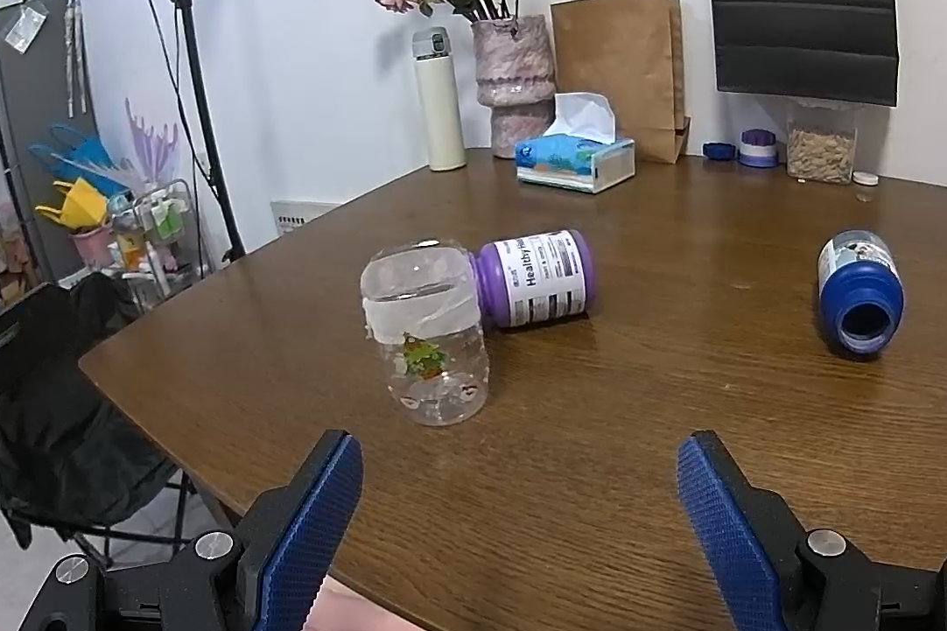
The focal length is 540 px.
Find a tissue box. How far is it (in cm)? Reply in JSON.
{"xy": [560, 162], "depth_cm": 67.6}
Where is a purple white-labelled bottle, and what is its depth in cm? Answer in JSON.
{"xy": [530, 280], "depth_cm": 36.6}
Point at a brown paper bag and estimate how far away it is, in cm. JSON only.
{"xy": [618, 47], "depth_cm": 75.3}
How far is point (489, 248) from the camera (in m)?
0.378
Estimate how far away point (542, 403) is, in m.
0.319
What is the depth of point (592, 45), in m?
0.777
